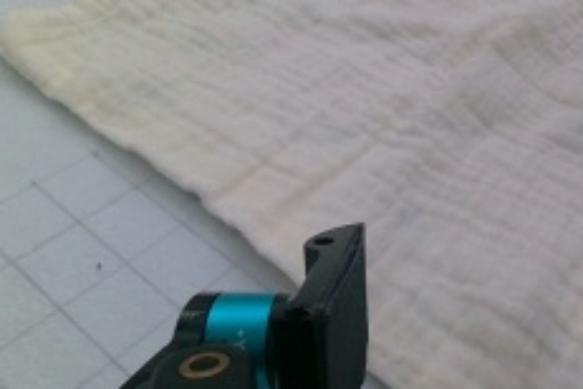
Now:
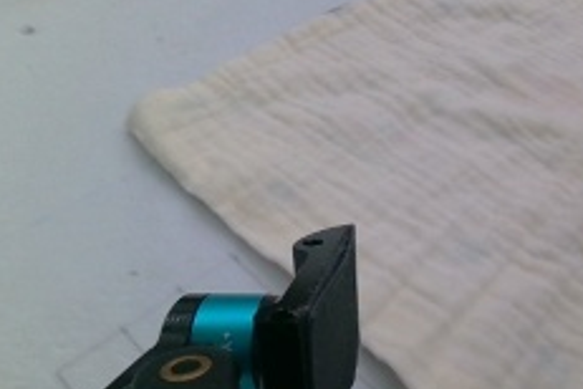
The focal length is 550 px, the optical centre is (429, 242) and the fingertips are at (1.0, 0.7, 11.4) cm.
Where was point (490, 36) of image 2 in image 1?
out of view
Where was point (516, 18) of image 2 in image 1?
out of view
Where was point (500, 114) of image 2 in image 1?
[379, 18]
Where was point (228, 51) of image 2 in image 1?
out of view
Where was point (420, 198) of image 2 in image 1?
[290, 93]
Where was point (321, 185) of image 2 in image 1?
[189, 85]
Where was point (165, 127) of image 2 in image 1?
[27, 40]
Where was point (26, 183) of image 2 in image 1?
out of view
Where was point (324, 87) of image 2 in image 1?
[202, 5]
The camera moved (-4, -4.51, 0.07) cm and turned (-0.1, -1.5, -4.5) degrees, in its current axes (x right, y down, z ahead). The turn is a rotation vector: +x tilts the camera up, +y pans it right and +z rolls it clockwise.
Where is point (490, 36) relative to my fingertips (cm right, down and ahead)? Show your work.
In image 1: out of view, so can't triangulate
Estimated depth ~ 29.1 cm
Right of the camera = (x - centre x) * depth / focal length = (490 - 429) * 29.1 / 550 = 3.2 cm
Down from the camera = (y - centre y) * depth / focal length = (36 - 242) * 29.1 / 550 = -10.9 cm
Offset = (right, down, depth) - fingertips = (3.2, -10.9, 29.1) - (1.0, 0.7, 11.4) = (2.2, -11.6, 17.7) cm
Between the fingers? no
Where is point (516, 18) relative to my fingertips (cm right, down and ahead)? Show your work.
In image 1: out of view, so can't triangulate
Estimated depth ~ 30.5 cm
Right of the camera = (x - centre x) * depth / focal length = (516 - 429) * 30.5 / 550 = 4.8 cm
Down from the camera = (y - centre y) * depth / focal length = (18 - 242) * 30.5 / 550 = -12.4 cm
Offset = (right, down, depth) - fingertips = (4.8, -12.4, 30.5) - (1.0, 0.7, 11.4) = (3.8, -13.1, 19.1) cm
Between the fingers? no
